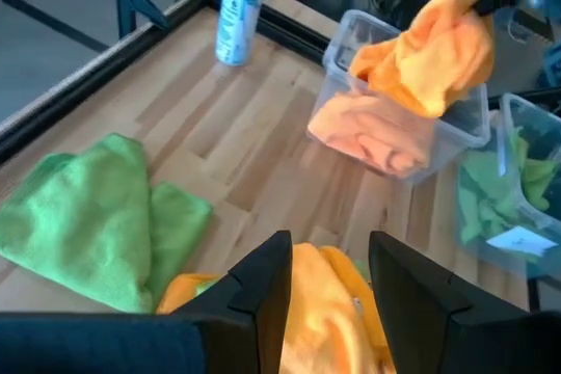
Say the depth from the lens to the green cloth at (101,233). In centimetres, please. Maybe 35.0 centimetres.
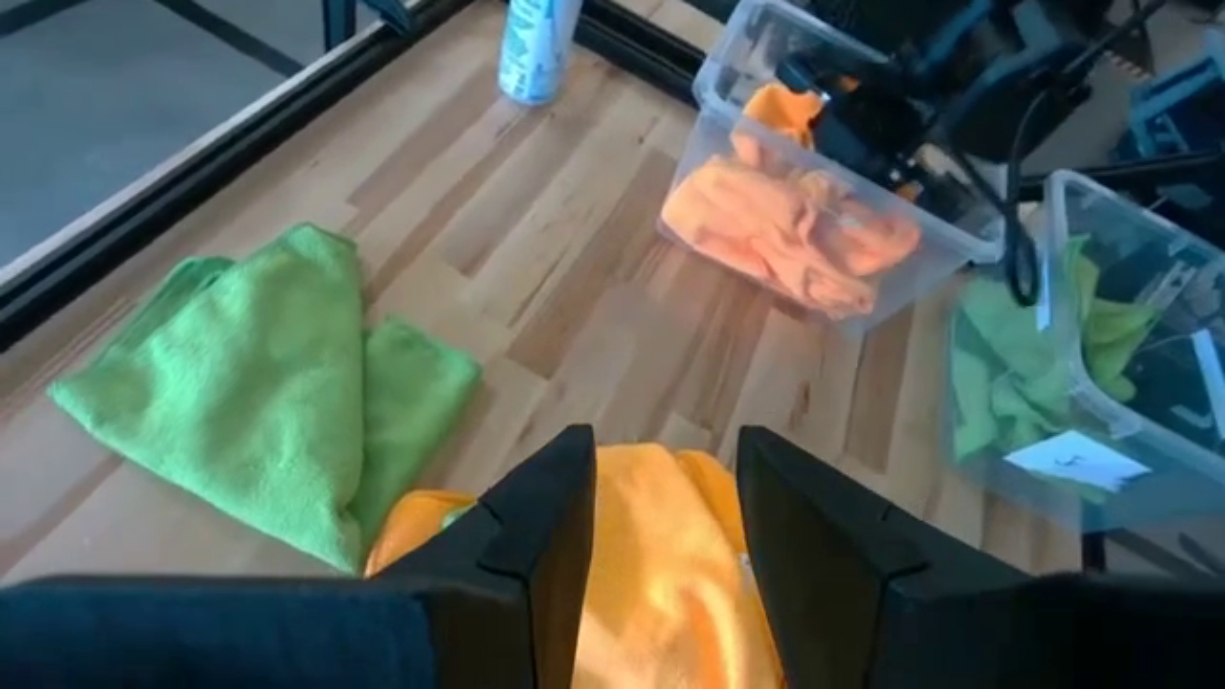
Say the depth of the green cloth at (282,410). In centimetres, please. Maybe 35.0 centimetres.
